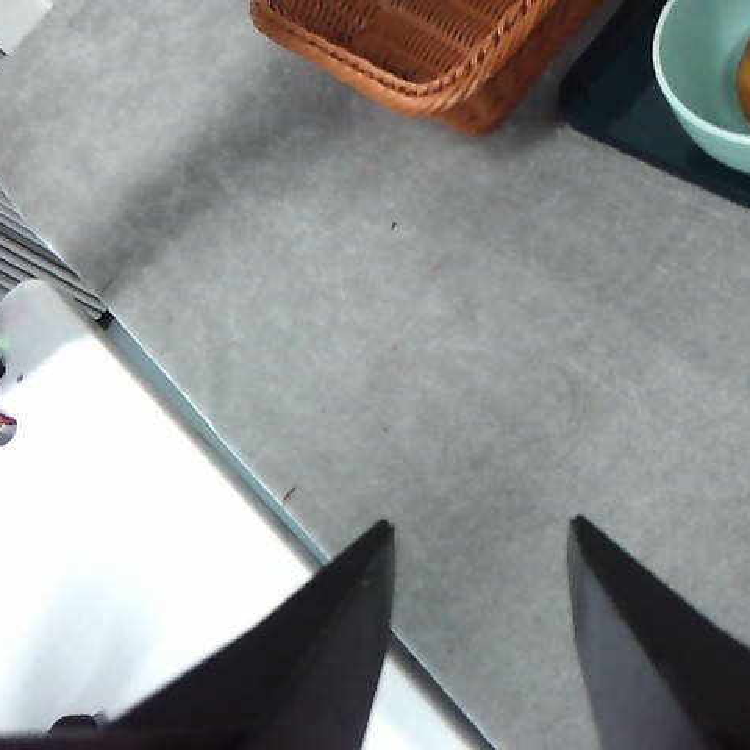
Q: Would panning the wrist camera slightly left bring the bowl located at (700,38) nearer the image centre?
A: no
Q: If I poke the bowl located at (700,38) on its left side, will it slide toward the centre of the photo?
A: no
